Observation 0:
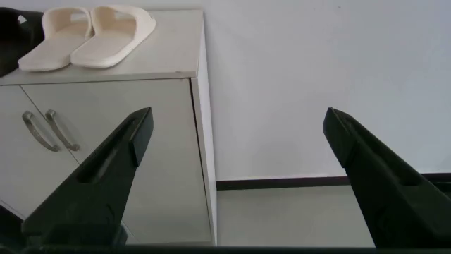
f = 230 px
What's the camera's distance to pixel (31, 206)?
Somewhere near 26.6 in.
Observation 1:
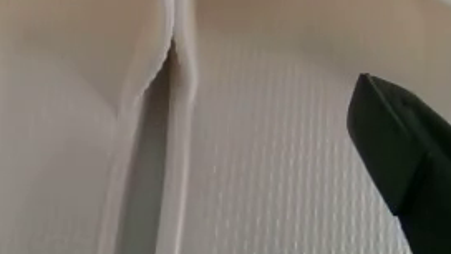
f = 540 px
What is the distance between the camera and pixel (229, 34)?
The camera is 8.8 in from pixel (229, 34).
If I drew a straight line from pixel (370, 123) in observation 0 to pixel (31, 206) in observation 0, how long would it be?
Around 44.9 in, point to point.
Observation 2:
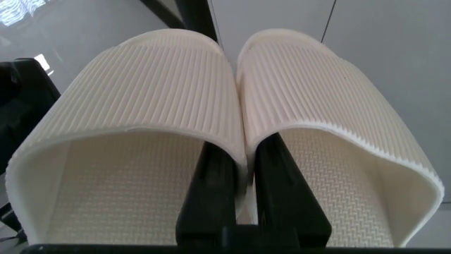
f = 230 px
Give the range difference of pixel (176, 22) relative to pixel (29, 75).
It's 17.7 in farther away.
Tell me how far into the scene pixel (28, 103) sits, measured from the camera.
Depth: 13.4 in.
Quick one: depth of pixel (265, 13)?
15.9 in from the camera.
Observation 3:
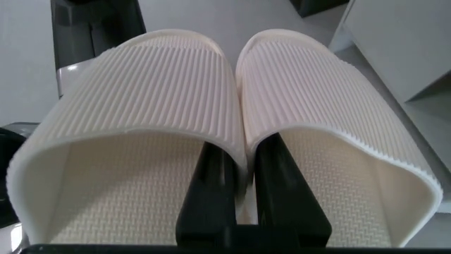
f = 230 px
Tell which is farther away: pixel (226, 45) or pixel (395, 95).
The more distant is pixel (226, 45).
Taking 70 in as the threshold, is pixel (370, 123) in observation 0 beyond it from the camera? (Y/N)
N
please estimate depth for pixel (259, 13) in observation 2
Around 16.4 in.
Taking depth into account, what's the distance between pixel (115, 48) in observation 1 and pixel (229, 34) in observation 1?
Looks like 1.9 in.
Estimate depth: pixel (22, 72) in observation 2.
It's roughly 13.4 in from the lens.
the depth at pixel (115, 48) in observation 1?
About 9.1 in.
